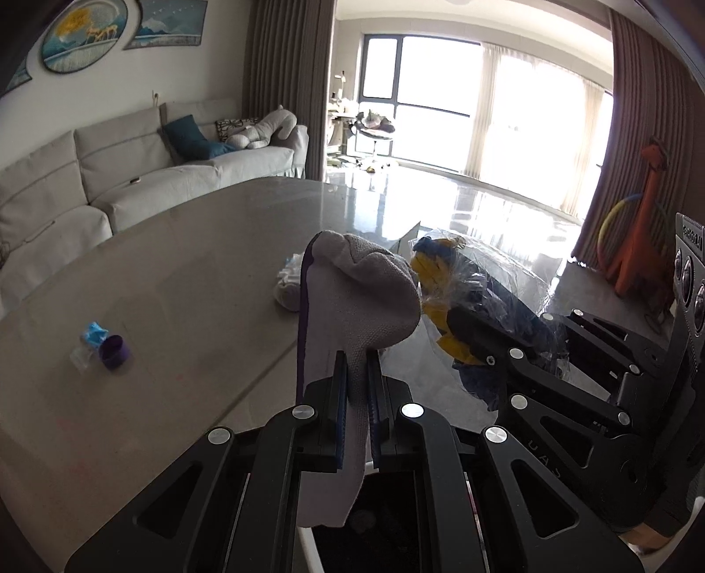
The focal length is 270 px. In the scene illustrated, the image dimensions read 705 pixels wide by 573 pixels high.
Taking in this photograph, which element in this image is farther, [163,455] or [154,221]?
[154,221]

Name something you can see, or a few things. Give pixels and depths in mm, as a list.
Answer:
- grey cloth (357, 291): 126 mm
- table (185, 273): 398 mm

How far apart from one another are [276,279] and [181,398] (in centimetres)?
22.8

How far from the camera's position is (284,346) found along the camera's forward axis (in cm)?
29.9

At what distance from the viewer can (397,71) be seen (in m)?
2.94

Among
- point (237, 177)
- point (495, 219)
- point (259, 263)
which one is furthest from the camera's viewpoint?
point (495, 219)

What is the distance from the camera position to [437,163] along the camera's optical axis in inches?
139.67

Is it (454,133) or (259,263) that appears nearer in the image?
(259,263)

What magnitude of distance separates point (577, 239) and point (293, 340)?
233.7cm

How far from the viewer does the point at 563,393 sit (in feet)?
0.24

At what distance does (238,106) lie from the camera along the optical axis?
2.00 m

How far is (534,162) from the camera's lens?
9.040ft

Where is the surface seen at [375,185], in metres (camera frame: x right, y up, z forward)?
(0.229, 1.132, 2.650)

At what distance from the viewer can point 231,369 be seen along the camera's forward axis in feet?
0.87

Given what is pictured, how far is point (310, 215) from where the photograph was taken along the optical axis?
624mm

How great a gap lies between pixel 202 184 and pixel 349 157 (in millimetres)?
2728

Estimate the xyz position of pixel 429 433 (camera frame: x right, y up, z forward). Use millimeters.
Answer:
(21, -38, 66)

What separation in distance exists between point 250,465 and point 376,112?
395.7cm
